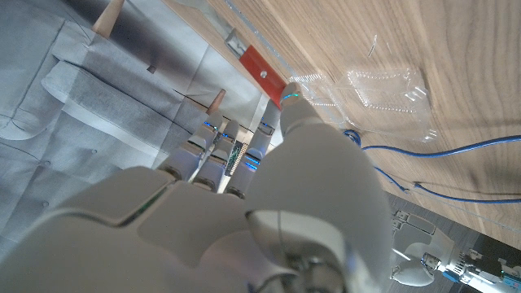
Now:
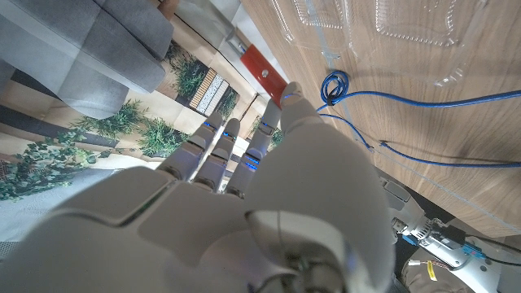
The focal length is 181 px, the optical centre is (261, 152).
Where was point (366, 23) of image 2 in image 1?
[356, 101]
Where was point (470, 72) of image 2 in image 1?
[449, 126]
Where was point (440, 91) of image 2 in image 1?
[437, 140]
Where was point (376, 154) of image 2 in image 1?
[416, 194]
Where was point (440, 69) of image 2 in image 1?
[426, 126]
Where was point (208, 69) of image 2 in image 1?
[243, 145]
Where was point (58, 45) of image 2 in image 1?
[148, 151]
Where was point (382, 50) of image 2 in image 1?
[375, 116]
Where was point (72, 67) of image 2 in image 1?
[154, 163]
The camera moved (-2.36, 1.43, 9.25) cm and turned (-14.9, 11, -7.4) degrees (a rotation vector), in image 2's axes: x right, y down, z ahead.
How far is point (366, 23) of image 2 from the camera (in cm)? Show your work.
In image 1: (356, 101)
Lens distortion: small, but non-square pixels can throw off triangulation
Depth ≈ 29.4 cm
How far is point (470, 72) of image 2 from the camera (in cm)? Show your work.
In image 1: (449, 126)
Lens distortion: small, but non-square pixels can throw off triangulation
Depth ≈ 24.3 cm
